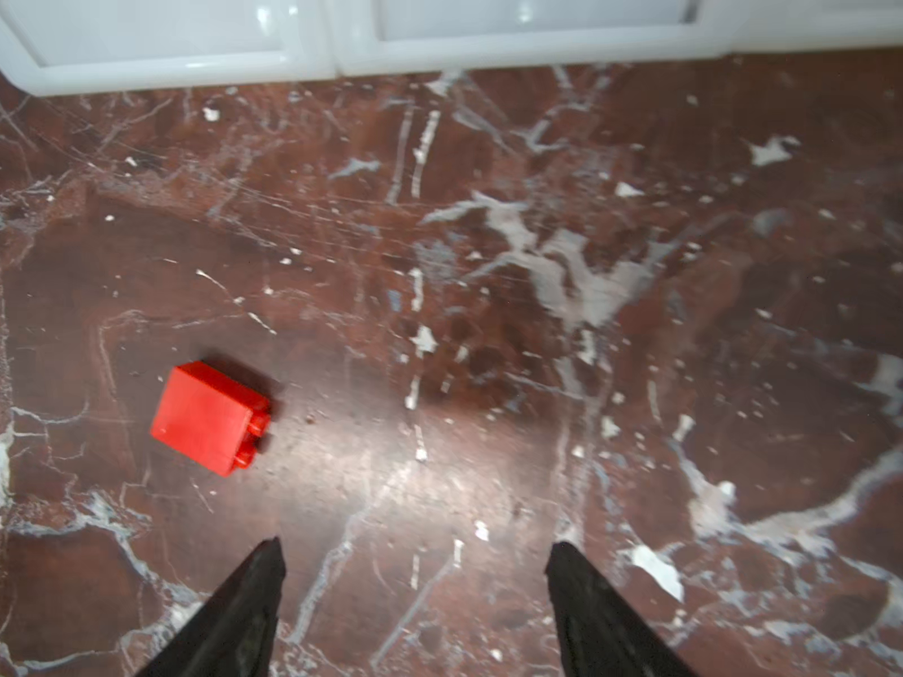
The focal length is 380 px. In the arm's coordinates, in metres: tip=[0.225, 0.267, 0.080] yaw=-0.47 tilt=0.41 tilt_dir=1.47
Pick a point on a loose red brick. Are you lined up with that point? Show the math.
Loose red brick: pixel (210, 418)
Where the gripper would land: (433, 448)
Error right in the image ≈ -0.091 m
Error up in the image ≈ 0.016 m
Image right, in the arm's axes = (cos(yaw), sin(yaw)) = (cos(-0.47), sin(-0.47)) = (0.892, -0.453)
Image up, in the arm's axes = (-sin(yaw), cos(yaw)) = (0.453, 0.892)
Move = error right × image right + error up × image up = -0.091 × (0.892, -0.453) + 0.016 × (0.453, 0.892) = (-0.074, 0.055) m
Target = tip + move = (0.225, 0.267) + (-0.074, 0.055) = (0.151, 0.322) m
Length of the move = √((-0.074)² + 0.055²) = 0.092 m
Lined up (within 0.02 m)? 0.092 ≥ 0.02, so no
